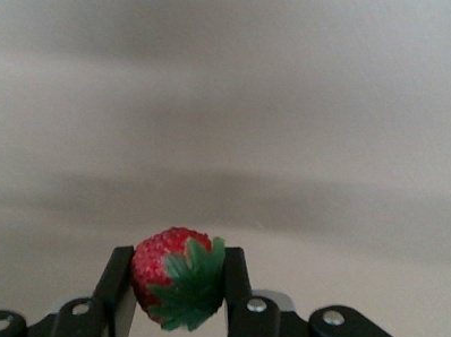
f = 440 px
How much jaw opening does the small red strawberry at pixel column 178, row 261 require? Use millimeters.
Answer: 28 millimeters
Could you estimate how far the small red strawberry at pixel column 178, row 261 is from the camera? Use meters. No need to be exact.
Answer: 0.13 meters
